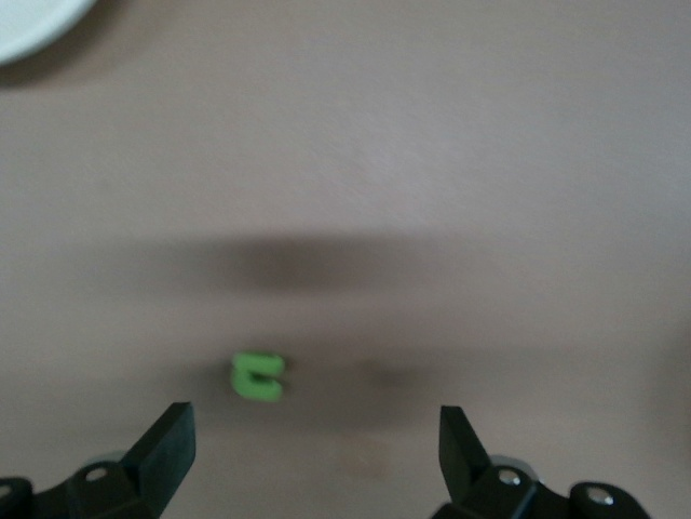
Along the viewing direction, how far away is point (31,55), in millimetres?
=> 211 millimetres
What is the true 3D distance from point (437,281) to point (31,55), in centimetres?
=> 23.9 centimetres
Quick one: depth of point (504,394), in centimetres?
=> 23.0 centimetres
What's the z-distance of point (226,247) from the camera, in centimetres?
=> 22.2 centimetres
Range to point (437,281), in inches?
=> 8.8 inches
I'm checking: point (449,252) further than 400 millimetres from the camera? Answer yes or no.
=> no
